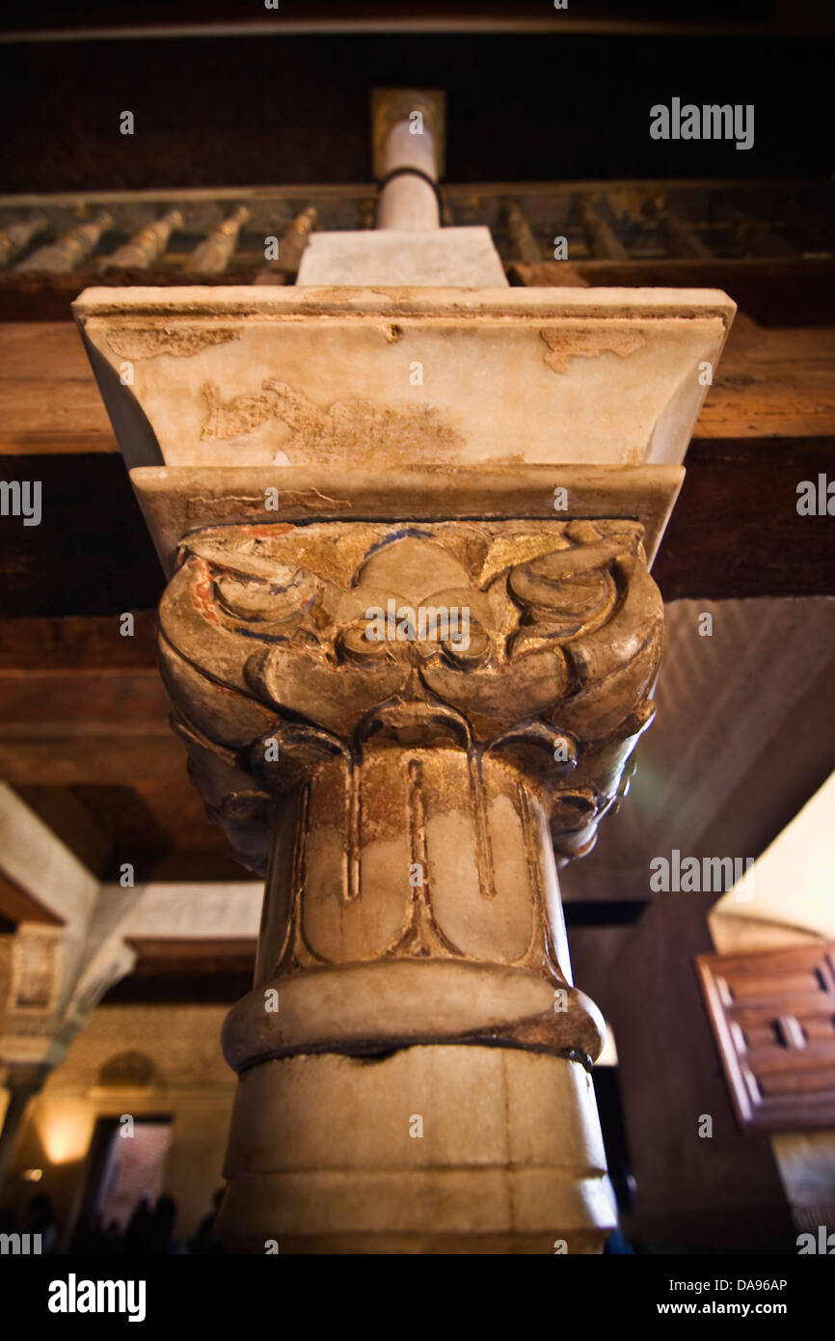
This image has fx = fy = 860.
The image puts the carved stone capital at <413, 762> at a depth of 64.3 centimetres.
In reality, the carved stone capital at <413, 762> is 38.0 centimetres wide.
